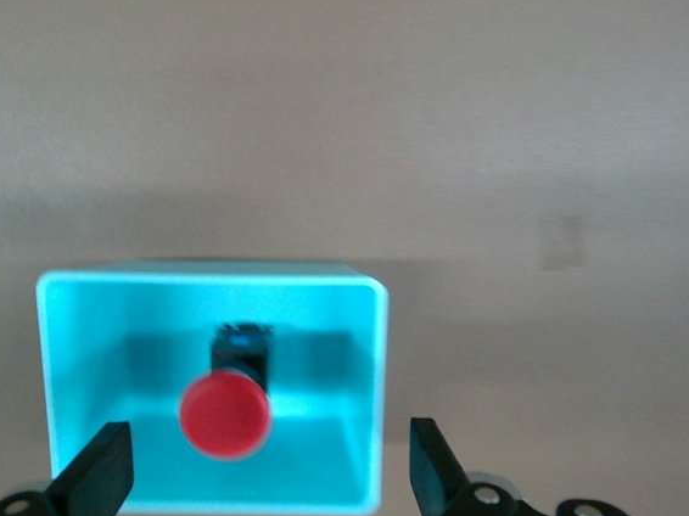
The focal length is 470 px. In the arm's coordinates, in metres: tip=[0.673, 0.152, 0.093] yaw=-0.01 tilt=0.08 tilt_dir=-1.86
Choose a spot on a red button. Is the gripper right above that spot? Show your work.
Red button: at (225, 413)
Where the gripper would land: (289, 332)
Offset right in the picture ≈ -0.022 m
Offset up in the picture ≈ -0.007 m
Picture right, in the arm's axes = (cos(yaw), sin(yaw)) = (cos(-0.01), sin(-0.01)) = (1.000, -0.010)
Picture up, in the arm's axes = (-sin(yaw), cos(yaw)) = (0.010, 1.000)
Move = offset right × picture right + offset up × picture up = -0.022 × (1.000, -0.010) + (-0.007) × (0.010, 1.000) = (-0.022, -0.007) m
Goal = tip + move = (0.673, 0.152) + (-0.022, -0.007) = (0.651, 0.145) m
Length of the move = √((-0.022)² + (-0.007)²) = 0.023 m
Lined up (within 0.02 m)? 0.023 ≥ 0.02, so no
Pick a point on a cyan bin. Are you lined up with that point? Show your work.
Cyan bin: at (68, 357)
Where the gripper would land: (289, 332)
Offset right in the picture ≈ -0.096 m
Offset up in the picture ≈ 0.009 m (measured parallel to the ground, though from here the point appears below the landing spot)
Picture right, in the arm's axes = (cos(yaw), sin(yaw)) = (cos(-0.01), sin(-0.01)) = (1.000, -0.010)
Picture up, in the arm's axes = (-sin(yaw), cos(yaw)) = (0.010, 1.000)
Move = offset right × picture right + offset up × picture up = -0.096 × (1.000, -0.010) + 0.009 × (0.010, 1.000) = (-0.096, 0.010) m
Goal = tip + move = (0.673, 0.152) + (-0.096, 0.010) = (0.577, 0.162) m
Length of the move = √((-0.096)² + 0.010²) = 0.097 m
Lined up (within 0.02 m)? 0.097 ≥ 0.02, so no
